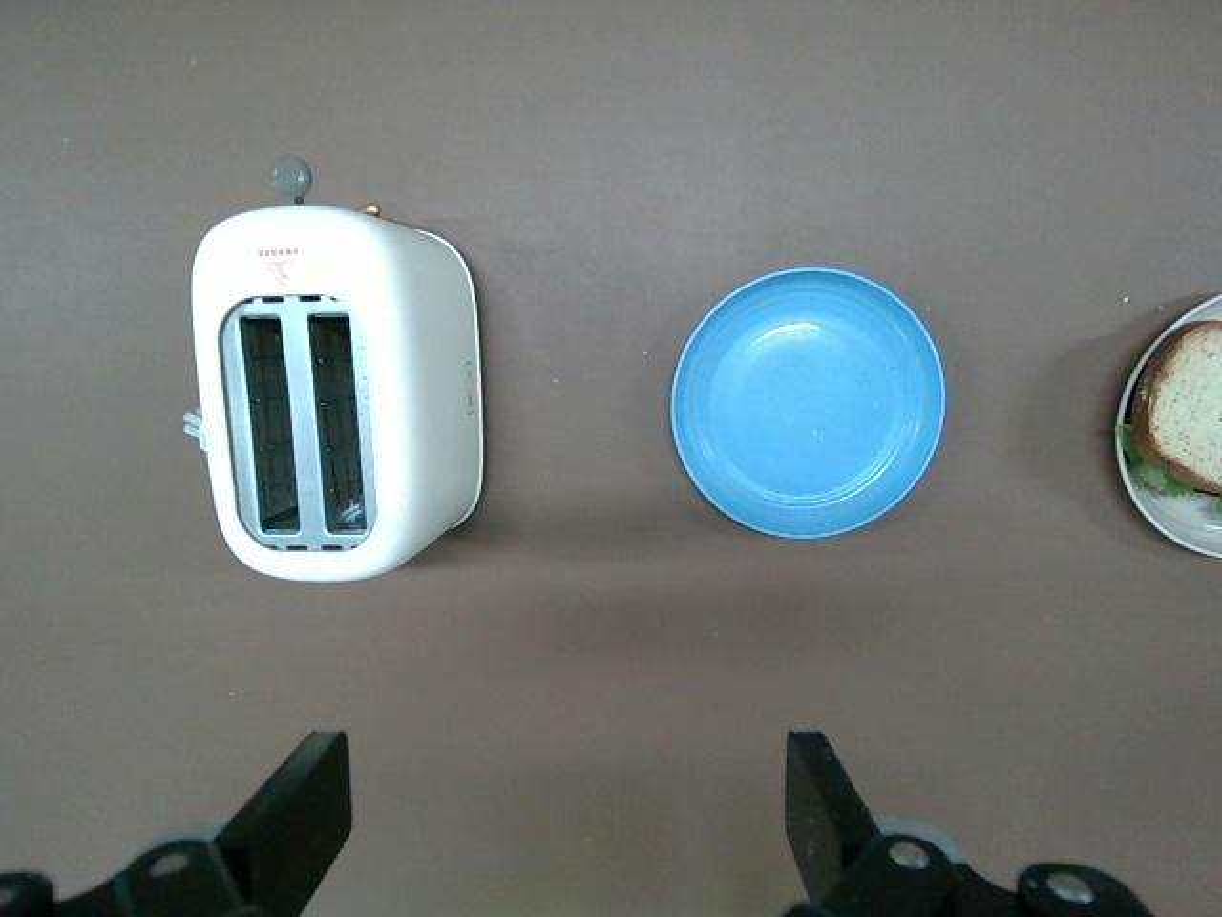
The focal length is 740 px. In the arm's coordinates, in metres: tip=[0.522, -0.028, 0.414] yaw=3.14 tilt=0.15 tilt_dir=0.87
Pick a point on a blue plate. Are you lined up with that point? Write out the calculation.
Blue plate: pixel (808, 400)
Spot straight below the gripper: (656, 435)
Error right in the picture ~ 0.115 m
Error up in the picture ~ 0.027 m
Picture right, in the arm's axes = (cos(yaw), sin(yaw)) = (cos(3.14), sin(3.14)) = (-1.000, 0.002)
Picture up, in the arm's axes = (-sin(yaw), cos(yaw)) = (-0.002, -1.000)
Move = error right * picture right + error up * picture up = 0.115 * (-1.000, 0.002) + 0.027 * (-0.002, -1.000) = (-0.115, -0.027) m
New position = tip + move = (0.522, -0.028) + (-0.115, -0.027) = (0.407, -0.055) m
Distance to move = sqrt((-0.115)**2 + (-0.027)**2) = 0.118 m
Lined up (within 0.02 m)? 0.118 >= 0.02, so no
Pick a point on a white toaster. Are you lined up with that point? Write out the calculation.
White toaster: pixel (337, 425)
Spot straight below the gripper: (656, 435)
Error right in the picture ~ -0.187 m
Error up in the picture ~ 0.032 m
Picture right, in the arm's axes = (cos(yaw), sin(yaw)) = (cos(3.14), sin(3.14)) = (-1.000, 0.002)
Picture up, in the arm's axes = (-sin(yaw), cos(yaw)) = (-0.002, -1.000)
Move = error right * picture right + error up * picture up = -0.187 * (-1.000, 0.002) + 0.032 * (-0.002, -1.000) = (0.187, -0.032) m
New position = tip + move = (0.522, -0.028) + (0.187, -0.032) = (0.709, -0.060) m
Distance to move = sqrt(0.187**2 + (-0.032)**2) = 0.190 m
Lined up (within 0.02 m)? 0.190 >= 0.02, so no
